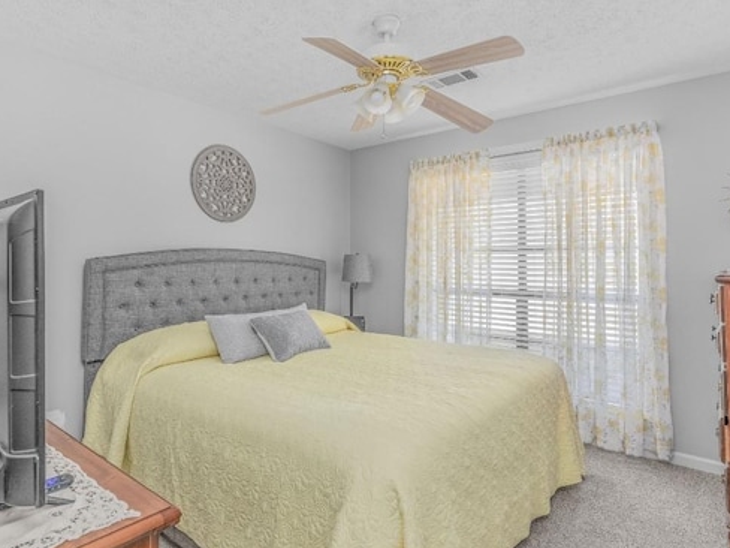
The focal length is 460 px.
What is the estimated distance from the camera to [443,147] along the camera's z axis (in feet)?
13.8

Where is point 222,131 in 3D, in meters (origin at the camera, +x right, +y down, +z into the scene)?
(-1.10, -1.09, 3.46)

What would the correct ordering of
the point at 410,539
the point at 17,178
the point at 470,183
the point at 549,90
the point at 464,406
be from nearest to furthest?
1. the point at 410,539
2. the point at 464,406
3. the point at 17,178
4. the point at 549,90
5. the point at 470,183

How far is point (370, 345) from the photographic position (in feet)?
10.5

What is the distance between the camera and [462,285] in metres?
4.04

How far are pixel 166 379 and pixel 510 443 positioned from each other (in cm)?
167

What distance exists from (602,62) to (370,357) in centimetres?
223

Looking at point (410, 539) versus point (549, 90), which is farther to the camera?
point (549, 90)

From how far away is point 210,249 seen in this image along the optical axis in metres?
3.35

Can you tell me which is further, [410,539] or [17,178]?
[17,178]

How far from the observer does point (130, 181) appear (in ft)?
9.48

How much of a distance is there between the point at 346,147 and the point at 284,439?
3598mm

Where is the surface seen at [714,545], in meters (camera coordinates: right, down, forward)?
(1.64, 1.29, 2.31)

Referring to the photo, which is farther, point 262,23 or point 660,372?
point 660,372

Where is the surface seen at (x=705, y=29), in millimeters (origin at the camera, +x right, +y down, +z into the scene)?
(1720, -1244, 2537)

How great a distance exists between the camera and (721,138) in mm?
3099

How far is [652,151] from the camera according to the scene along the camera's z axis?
3.27m

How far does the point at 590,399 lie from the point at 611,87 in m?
2.18

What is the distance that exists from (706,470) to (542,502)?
1.55m

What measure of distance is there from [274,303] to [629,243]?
2.66 m

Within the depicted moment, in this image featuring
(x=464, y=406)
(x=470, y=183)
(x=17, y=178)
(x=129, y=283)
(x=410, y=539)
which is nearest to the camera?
(x=410, y=539)

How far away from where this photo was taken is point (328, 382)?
224 centimetres

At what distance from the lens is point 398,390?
2.13 meters
